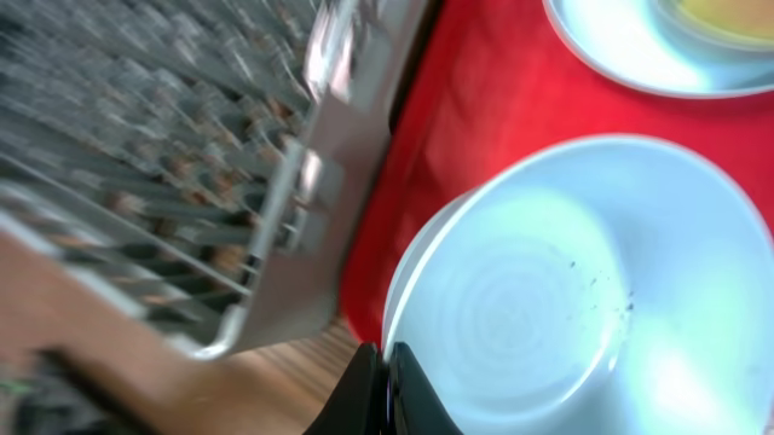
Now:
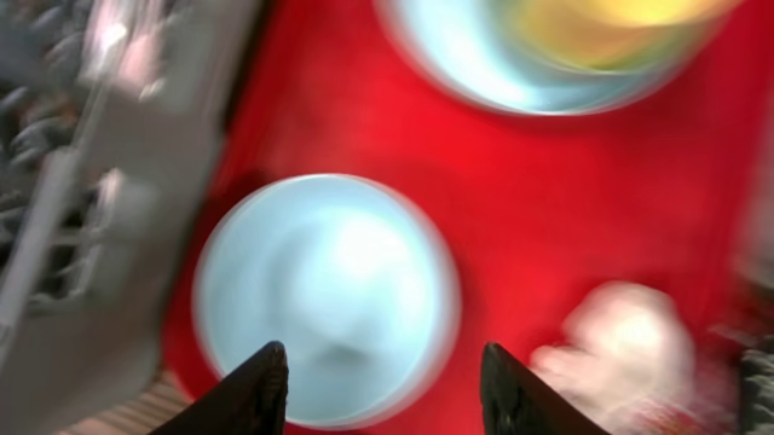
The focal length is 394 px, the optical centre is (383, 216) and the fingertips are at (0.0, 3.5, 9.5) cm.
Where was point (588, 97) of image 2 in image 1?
[767, 74]
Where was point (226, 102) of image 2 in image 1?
[393, 105]
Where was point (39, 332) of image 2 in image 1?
[275, 268]
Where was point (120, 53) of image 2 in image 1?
[331, 70]
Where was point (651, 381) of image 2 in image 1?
out of view
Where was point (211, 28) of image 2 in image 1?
[388, 44]
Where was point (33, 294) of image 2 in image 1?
[275, 240]
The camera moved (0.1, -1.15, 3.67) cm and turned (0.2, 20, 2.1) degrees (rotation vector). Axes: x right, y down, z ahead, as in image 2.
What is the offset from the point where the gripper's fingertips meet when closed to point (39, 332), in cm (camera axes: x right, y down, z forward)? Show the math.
In image 1: (275, 268)
Lens distortion: too large to triangulate
Estimated depth ~ 15.4 cm
Right of the camera ~ -13.6 cm
Down from the camera ~ 4.6 cm
Offset = (right, down, depth) - fingertips = (-13.6, 4.6, 15.4) - (0.0, 3.5, 9.5) = (-13.6, 1.1, 5.9) cm
Would the fingertips close on that exact spot? no
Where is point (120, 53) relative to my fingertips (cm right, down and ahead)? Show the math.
In image 1: (331, 70)
Lens distortion: small
Corrected for the turn = (331, 70) rotated by (-0.2, -20, -2.1) degrees = (172, 59)
Disparity in x = 172 - 120 = 52 px
Pixels from centre = 172 - 383 = -211 px
Depth = (focal length * move right - pixels from centre * move ahead) / disparity = (394 * 0.1 - (-211) * 3.67) / 52 = (39.4 - (-774.37)) / 52 = 813.77 / 52 = 15.6 cm
Right of the camera ~ -10.6 cm
Down from the camera ~ -6.5 cm
Offset = (right, down, depth) - fingertips = (-10.6, -6.5, 15.6) - (0.0, 3.5, 9.5) = (-10.6, -10.0, 6.1) cm
Would the fingertips close on that exact spot? no
